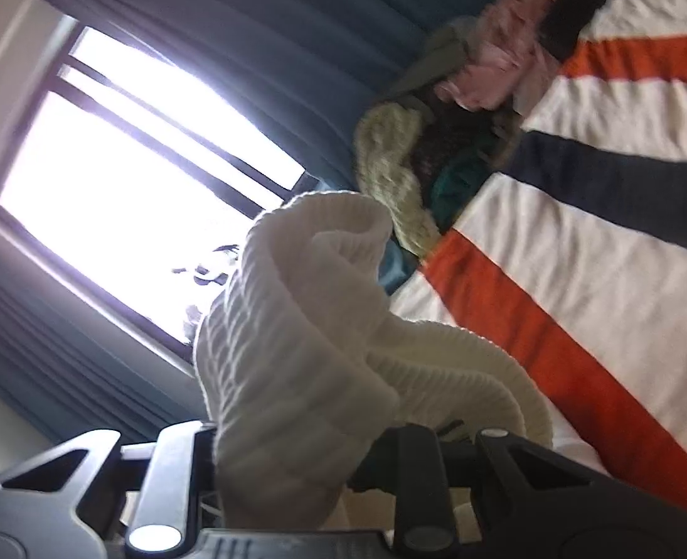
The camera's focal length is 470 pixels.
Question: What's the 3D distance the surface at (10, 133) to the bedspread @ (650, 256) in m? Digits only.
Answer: 2.6

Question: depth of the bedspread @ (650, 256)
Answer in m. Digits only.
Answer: 0.3

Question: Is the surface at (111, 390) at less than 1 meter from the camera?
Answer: no

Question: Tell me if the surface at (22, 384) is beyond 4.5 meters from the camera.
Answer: no

